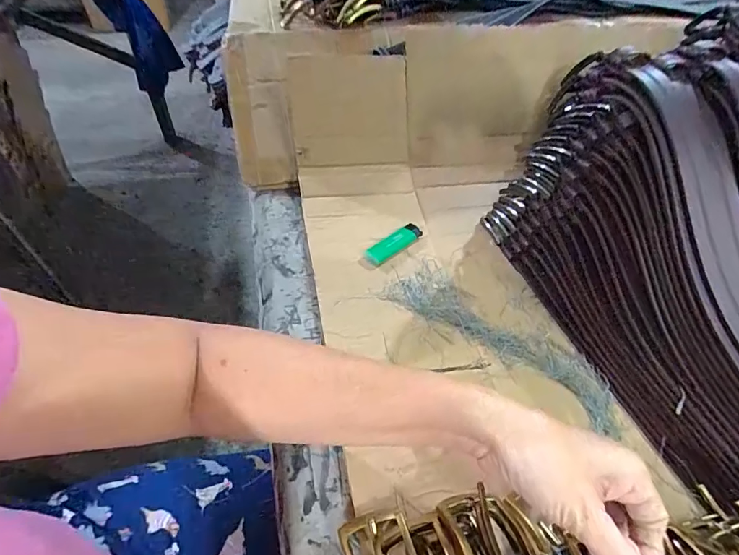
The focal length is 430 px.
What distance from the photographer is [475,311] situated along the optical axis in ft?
1.496

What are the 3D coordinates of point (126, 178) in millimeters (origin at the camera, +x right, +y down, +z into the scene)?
(-1082, -443, 2009)

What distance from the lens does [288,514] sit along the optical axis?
12.31 inches

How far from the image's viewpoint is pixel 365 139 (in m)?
0.588

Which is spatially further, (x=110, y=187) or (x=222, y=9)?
(x=110, y=187)

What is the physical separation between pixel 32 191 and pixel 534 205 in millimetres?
844

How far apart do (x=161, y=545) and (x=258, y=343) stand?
0.674 ft

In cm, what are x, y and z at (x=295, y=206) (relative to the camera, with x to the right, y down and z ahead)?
(-9.3, -9.0, 55.9)

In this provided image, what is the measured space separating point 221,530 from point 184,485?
0.057 m

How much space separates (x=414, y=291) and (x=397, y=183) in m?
0.182

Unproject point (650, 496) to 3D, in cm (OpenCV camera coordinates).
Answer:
(15.7, 12.2, 23.1)

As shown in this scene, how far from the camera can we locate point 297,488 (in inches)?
12.71

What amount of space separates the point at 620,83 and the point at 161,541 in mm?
548

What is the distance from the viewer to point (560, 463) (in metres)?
0.223

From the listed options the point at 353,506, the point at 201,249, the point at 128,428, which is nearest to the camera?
the point at 128,428

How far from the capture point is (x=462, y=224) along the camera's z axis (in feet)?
1.824

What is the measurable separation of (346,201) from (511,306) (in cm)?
24.7

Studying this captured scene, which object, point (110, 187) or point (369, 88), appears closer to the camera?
point (369, 88)

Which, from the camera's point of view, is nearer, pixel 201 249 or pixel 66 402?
pixel 66 402

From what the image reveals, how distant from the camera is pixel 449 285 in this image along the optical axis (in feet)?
1.577

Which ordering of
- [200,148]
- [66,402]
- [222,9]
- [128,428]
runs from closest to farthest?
[66,402]
[128,428]
[222,9]
[200,148]

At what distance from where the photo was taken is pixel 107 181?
6.588 feet

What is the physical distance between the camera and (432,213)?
565 millimetres
